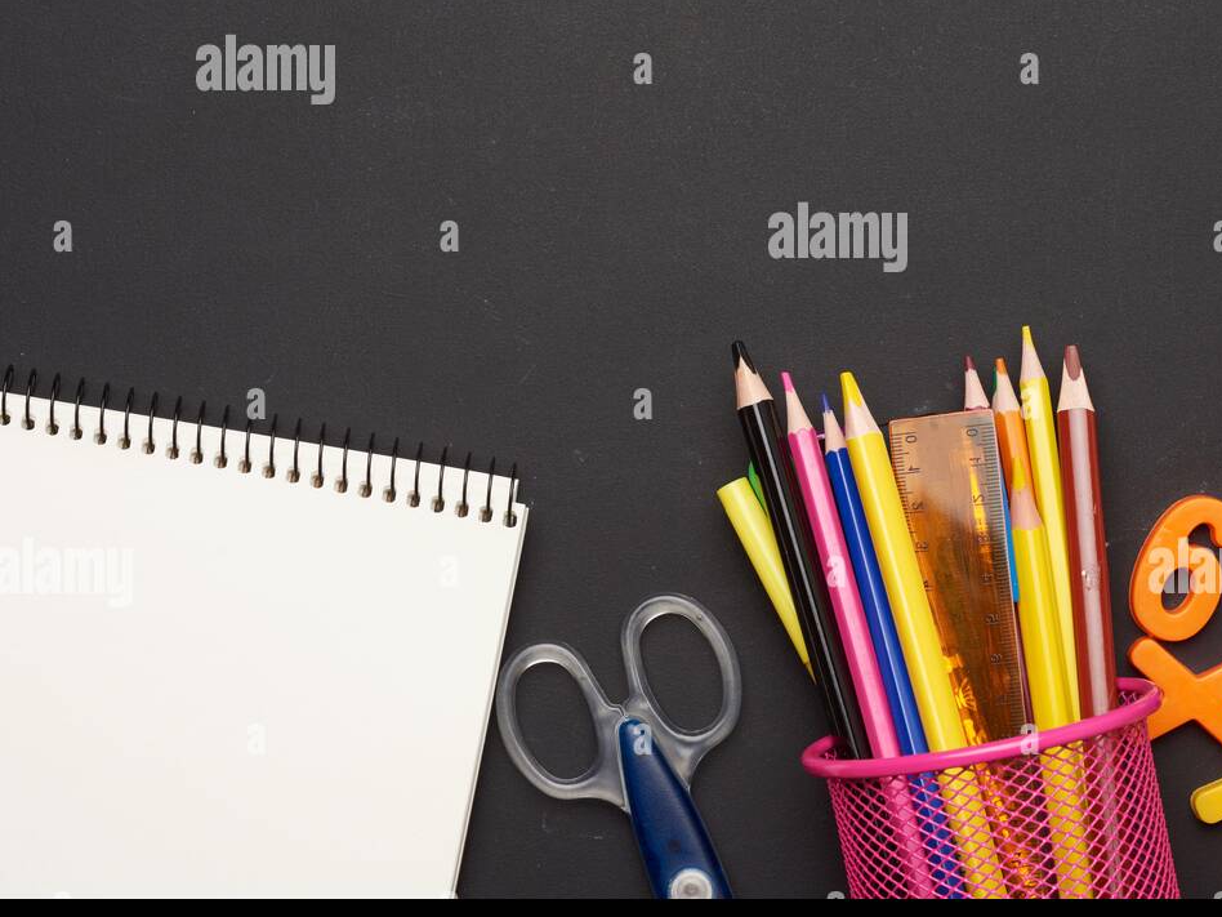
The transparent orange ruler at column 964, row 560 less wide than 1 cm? No
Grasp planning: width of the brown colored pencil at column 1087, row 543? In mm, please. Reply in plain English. Width-wise, the brown colored pencil at column 1087, row 543 comes in at 9 mm.
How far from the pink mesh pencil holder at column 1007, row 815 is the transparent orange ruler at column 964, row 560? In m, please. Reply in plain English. The distance separating the transparent orange ruler at column 964, row 560 and the pink mesh pencil holder at column 1007, row 815 is roughly 0.058 m.
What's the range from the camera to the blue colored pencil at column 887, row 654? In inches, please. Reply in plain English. The blue colored pencil at column 887, row 654 is at a depth of 19.6 in.
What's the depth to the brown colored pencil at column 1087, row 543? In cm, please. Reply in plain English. From the viewpoint of this photo, the brown colored pencil at column 1087, row 543 is 51.0 cm away.
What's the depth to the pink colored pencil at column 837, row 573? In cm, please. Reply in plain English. Along the camera's viewing axis, the pink colored pencil at column 837, row 573 is 49.8 cm out.
